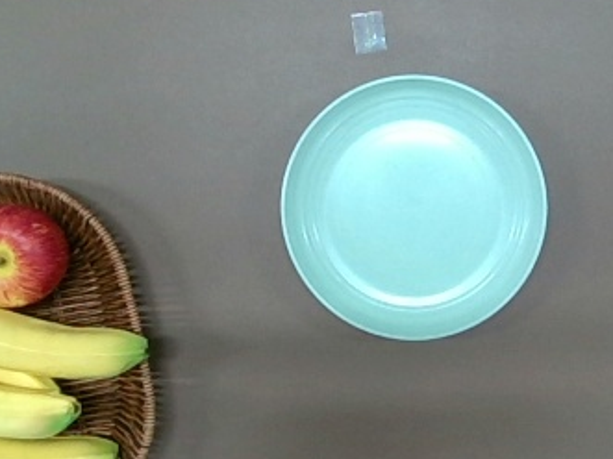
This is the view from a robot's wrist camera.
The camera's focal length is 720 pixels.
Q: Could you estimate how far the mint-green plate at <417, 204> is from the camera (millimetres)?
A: ~553 millimetres
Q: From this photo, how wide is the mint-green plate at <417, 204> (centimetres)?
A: ~19.9 centimetres
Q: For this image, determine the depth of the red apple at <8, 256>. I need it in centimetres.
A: ~48.8 centimetres
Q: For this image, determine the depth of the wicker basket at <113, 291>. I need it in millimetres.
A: ~540 millimetres
